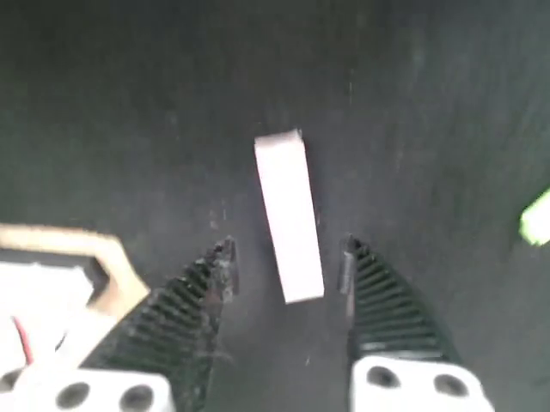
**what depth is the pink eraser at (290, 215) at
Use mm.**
150

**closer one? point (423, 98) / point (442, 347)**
point (442, 347)

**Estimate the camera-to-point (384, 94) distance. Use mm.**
140

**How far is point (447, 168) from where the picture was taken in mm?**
153

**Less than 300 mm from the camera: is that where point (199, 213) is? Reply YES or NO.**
YES.

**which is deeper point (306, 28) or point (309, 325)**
point (309, 325)

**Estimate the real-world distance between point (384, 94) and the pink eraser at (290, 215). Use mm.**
56

